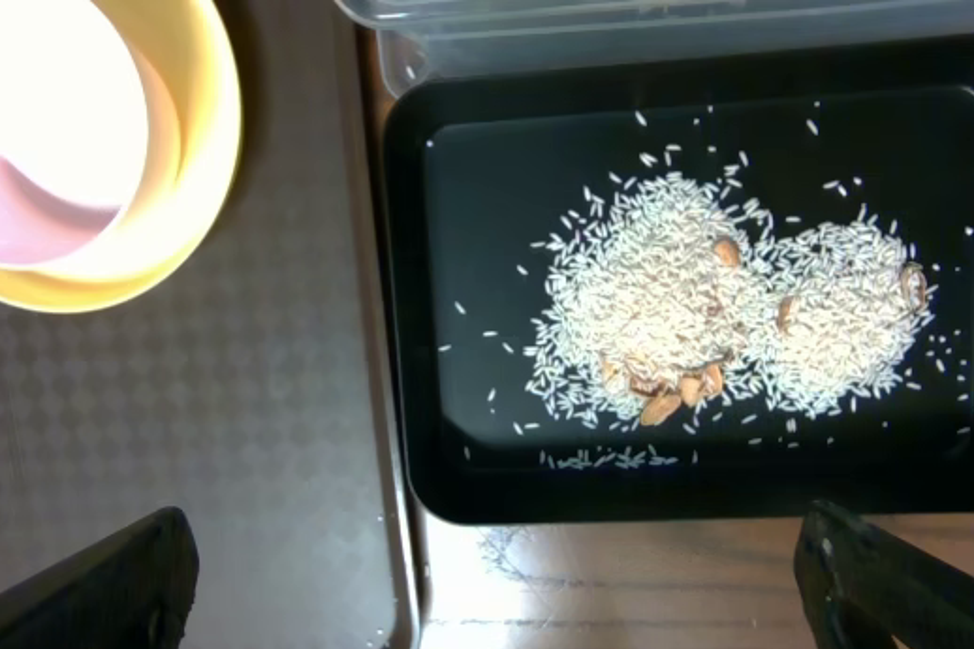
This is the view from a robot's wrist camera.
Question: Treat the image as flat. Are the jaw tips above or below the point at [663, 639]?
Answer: Above.

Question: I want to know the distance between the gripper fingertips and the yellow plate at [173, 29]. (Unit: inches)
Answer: Approximately 11.4 inches.

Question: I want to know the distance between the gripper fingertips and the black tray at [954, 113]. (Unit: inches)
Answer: Approximately 11.7 inches.

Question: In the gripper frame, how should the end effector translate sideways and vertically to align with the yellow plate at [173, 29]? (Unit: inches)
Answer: Left: 5.6 inches; up: 3.3 inches.

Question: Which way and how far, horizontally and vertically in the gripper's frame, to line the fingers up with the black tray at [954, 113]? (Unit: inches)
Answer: Right: 8.0 inches; up: 2.0 inches.

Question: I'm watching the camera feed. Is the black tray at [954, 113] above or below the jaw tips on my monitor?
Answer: Above.

